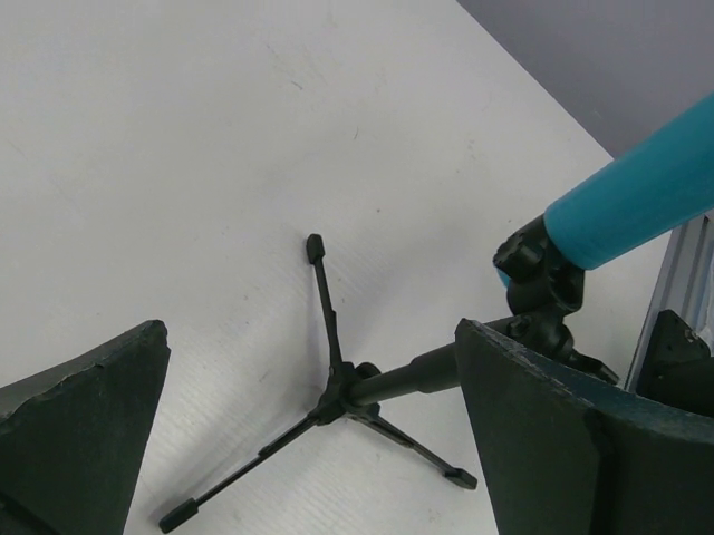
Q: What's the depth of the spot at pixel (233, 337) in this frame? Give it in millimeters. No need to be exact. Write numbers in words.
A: three hundred fourteen millimetres
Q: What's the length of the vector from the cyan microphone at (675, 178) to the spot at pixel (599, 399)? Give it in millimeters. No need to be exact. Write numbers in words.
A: one hundred ten millimetres
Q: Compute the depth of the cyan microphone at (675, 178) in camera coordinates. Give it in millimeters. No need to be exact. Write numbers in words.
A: one hundred sixty-four millimetres
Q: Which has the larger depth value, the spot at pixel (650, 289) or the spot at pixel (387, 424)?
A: the spot at pixel (650, 289)
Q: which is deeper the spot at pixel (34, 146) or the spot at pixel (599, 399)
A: the spot at pixel (34, 146)
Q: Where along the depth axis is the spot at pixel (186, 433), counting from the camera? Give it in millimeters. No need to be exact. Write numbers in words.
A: two hundred eighty millimetres
